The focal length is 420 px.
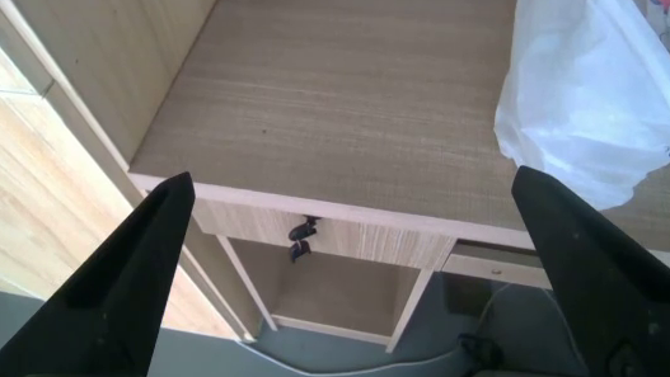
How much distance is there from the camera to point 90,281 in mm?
84

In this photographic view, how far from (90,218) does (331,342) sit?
690 millimetres

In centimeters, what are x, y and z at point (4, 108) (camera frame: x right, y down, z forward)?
(-25.6, -6.2, 30.3)

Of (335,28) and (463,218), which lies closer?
(463,218)

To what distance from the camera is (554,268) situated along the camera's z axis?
0.361ft

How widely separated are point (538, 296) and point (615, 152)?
33.70 inches

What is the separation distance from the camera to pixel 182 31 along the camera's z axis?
0.457 meters

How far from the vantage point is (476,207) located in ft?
1.219

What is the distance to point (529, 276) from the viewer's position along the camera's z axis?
1.581 feet

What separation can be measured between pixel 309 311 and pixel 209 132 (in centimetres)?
59.8

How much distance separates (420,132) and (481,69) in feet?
0.393

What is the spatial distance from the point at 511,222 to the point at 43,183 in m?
0.449

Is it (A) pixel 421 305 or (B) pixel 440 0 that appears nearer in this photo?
(B) pixel 440 0

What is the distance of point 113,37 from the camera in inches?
13.53

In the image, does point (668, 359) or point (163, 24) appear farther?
point (163, 24)

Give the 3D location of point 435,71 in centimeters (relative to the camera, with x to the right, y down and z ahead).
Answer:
(11.0, -12.8, 46.4)

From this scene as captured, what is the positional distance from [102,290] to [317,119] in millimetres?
352

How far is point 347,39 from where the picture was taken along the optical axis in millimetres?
492

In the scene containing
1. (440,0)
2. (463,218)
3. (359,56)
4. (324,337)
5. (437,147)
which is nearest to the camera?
(463,218)

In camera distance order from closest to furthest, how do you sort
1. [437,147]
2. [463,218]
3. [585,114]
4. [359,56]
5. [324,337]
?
1. [585,114]
2. [463,218]
3. [437,147]
4. [359,56]
5. [324,337]

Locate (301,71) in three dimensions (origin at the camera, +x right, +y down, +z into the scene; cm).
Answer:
(-3.8, -13.0, 46.1)

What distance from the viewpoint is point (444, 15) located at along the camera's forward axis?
1.698ft

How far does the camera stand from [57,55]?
0.285 metres
